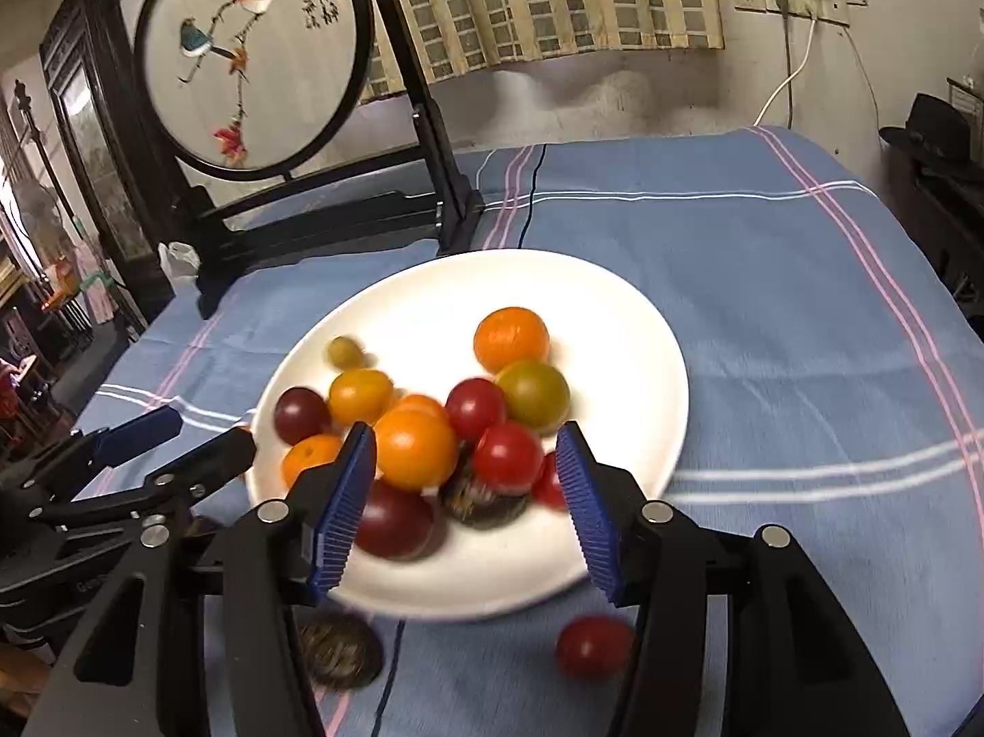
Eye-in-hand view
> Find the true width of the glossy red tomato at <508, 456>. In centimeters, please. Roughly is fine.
About 3 cm, judging by the image.
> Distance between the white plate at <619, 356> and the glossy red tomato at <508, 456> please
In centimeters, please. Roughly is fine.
Somewhere around 11 cm.
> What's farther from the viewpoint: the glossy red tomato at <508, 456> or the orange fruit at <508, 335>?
The orange fruit.
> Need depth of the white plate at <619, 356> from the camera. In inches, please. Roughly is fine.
Close to 9 in.
